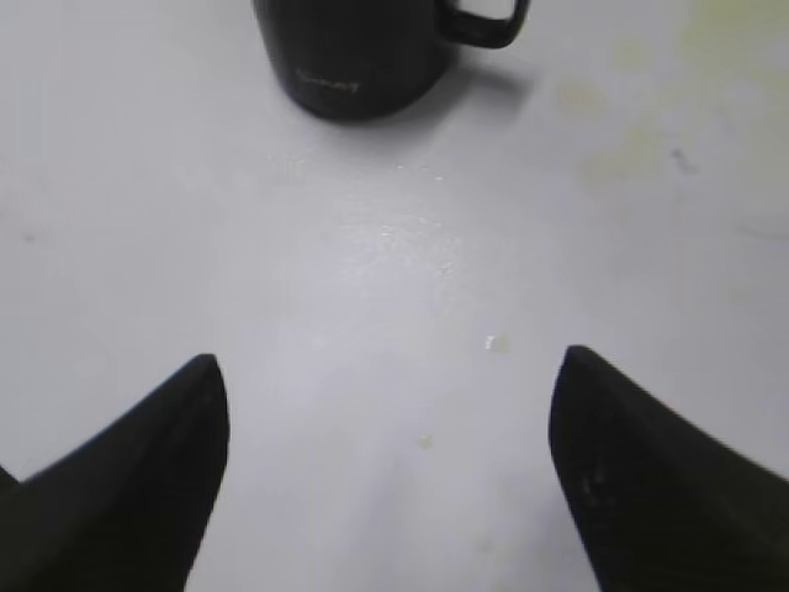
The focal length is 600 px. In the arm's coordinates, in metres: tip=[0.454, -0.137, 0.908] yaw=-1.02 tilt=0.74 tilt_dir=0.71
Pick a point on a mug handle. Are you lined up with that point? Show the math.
Mug handle: at (459, 25)
Spot straight below the gripper: (430, 428)
Error right in the image ≈ 0.019 m
Error up in the image ≈ 0.155 m
Image right, in the arm's axes = (cos(yaw), sin(yaw)) = (cos(-1.02), sin(-1.02)) = (0.523, -0.852)
Image up, in the arm's axes = (-sin(yaw), cos(yaw)) = (0.852, 0.523)
Move = error right × image right + error up × image up = 0.019 × (0.523, -0.852) + 0.155 × (0.852, 0.523) = (0.142, 0.065) m
New position = tip + move = (0.454, -0.137) + (0.142, 0.065) = (0.596, -0.072) m
Length of the move = √(0.142² + 0.065²) = 0.156 m
Lined up (within 0.02 m)? 0.156 ≥ 0.02, so no
